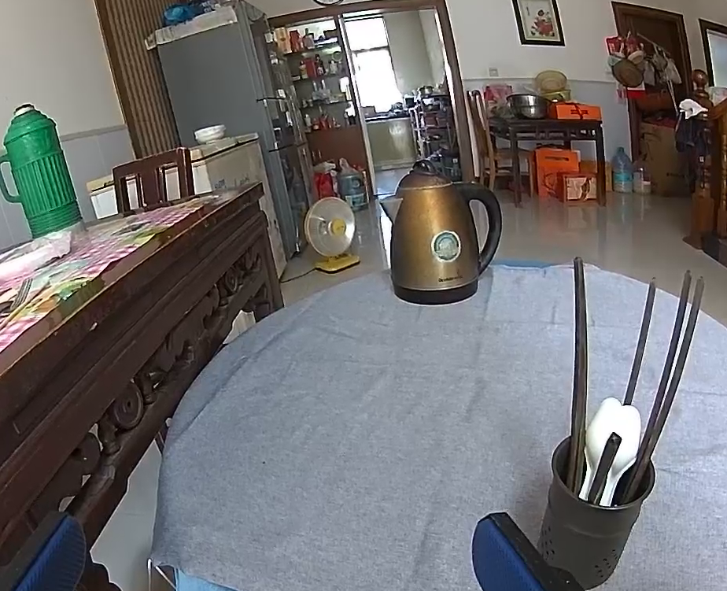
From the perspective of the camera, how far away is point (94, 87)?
2097mm

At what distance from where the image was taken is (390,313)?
824 mm

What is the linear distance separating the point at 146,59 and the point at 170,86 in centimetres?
26.2

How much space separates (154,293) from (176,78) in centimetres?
283.2

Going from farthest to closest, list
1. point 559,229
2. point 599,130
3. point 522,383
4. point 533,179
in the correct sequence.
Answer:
point 533,179
point 599,130
point 559,229
point 522,383

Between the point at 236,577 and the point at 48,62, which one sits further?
the point at 48,62

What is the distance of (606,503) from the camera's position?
0.29 m

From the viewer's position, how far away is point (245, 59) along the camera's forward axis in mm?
2812

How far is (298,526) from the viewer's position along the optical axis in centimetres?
40.7

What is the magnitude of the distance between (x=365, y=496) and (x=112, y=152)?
7.968 ft

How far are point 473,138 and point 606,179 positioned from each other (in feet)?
4.69

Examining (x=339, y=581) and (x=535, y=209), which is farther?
(x=535, y=209)

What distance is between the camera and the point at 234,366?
28.12 inches

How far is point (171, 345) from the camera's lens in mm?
653

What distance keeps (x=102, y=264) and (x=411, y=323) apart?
480 millimetres

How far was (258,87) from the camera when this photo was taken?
2906mm

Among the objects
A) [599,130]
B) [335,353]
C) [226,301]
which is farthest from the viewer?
[599,130]

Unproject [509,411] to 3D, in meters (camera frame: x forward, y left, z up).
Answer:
(0.539, -0.175, -0.128)

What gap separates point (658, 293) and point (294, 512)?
2.507ft

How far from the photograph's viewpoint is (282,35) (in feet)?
14.41

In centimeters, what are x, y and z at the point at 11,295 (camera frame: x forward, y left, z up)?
(55.0, 48.8, 2.0)

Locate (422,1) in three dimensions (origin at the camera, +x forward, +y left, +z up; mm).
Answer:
(4189, -721, 2967)

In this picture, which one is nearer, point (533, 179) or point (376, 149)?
point (533, 179)
